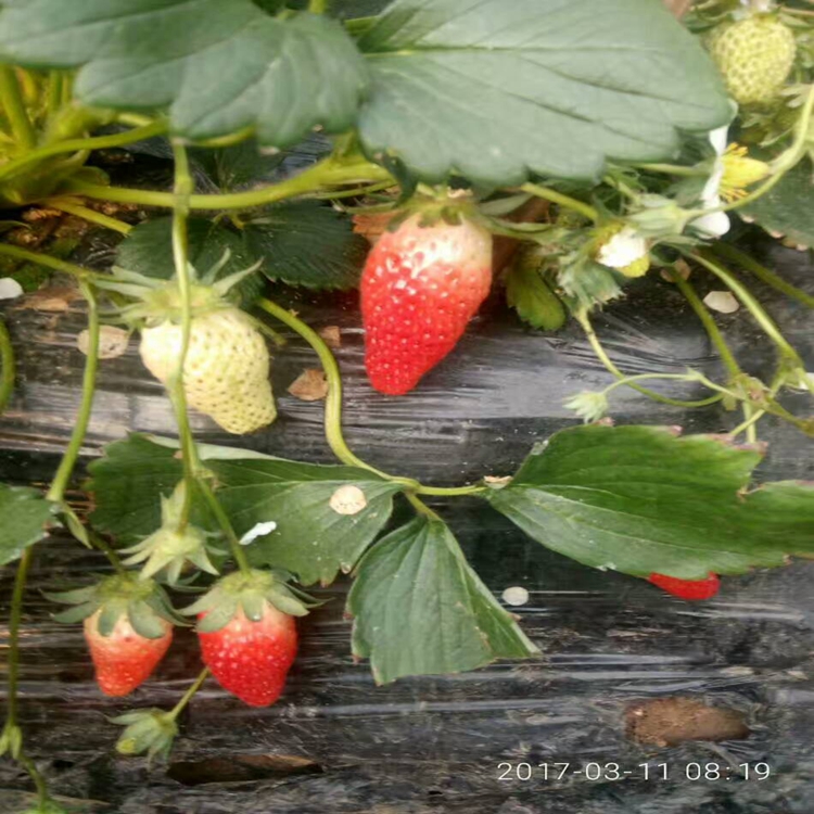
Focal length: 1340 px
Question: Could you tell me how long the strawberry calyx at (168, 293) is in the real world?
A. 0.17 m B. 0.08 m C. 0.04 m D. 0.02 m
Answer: C

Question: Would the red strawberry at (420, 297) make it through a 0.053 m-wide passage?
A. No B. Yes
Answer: B

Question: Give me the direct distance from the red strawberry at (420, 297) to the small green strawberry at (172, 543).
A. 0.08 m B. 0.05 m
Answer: A

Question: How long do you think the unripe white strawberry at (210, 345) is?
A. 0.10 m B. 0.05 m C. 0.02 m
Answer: B

